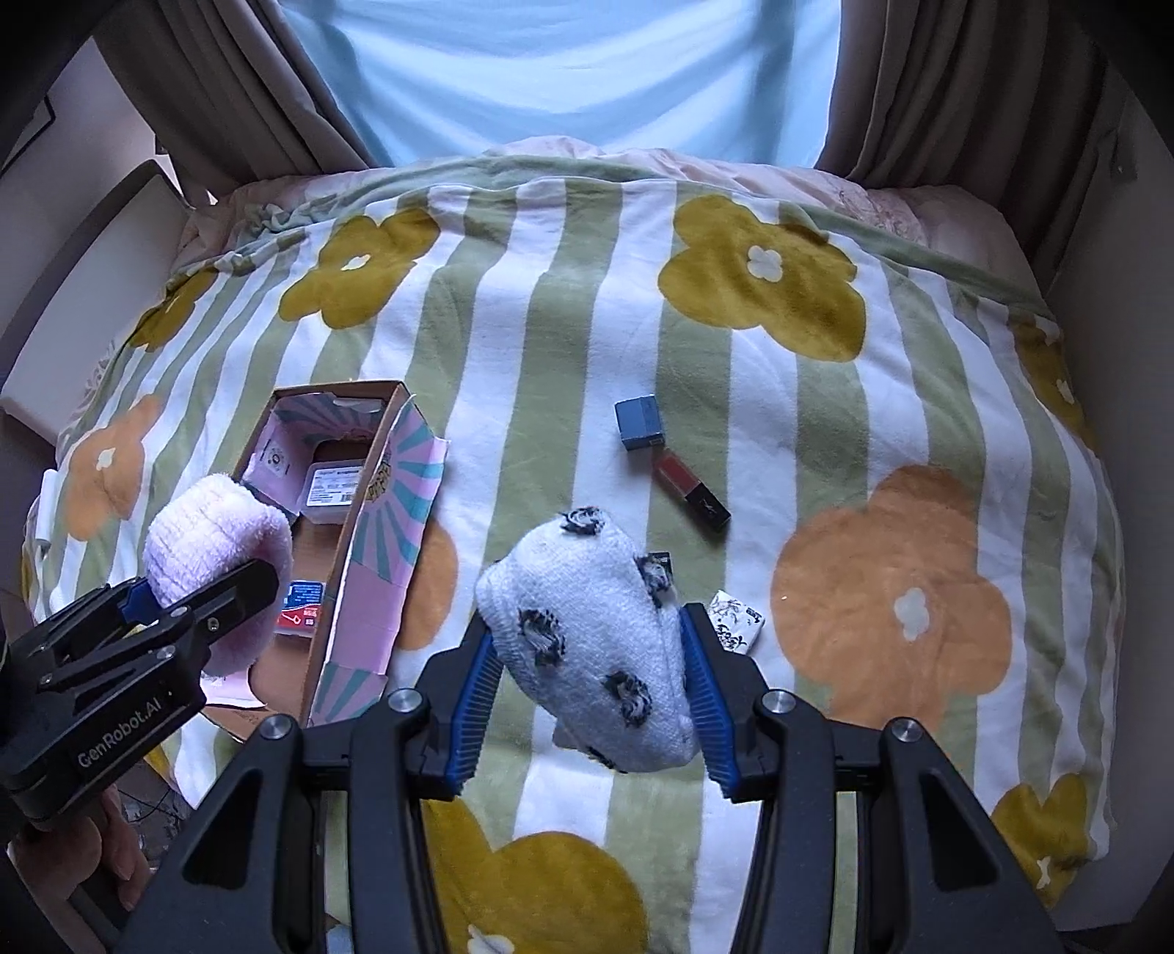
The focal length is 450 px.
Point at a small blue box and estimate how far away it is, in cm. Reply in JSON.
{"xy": [637, 415], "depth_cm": 38.2}
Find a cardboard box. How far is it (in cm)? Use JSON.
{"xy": [328, 677], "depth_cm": 25.8}
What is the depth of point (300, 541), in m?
0.395
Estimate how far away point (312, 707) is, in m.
0.239
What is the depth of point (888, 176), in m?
0.493
